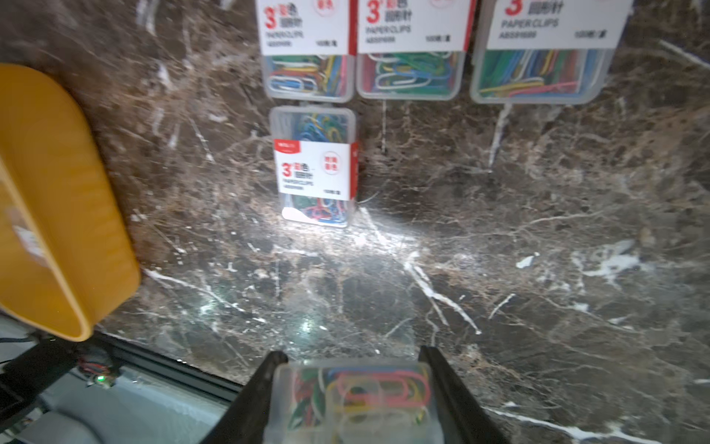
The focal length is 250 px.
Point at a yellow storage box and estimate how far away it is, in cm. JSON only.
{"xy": [70, 272], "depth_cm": 21.5}
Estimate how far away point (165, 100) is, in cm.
19.0
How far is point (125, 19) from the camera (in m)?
0.172
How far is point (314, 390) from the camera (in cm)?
7.3
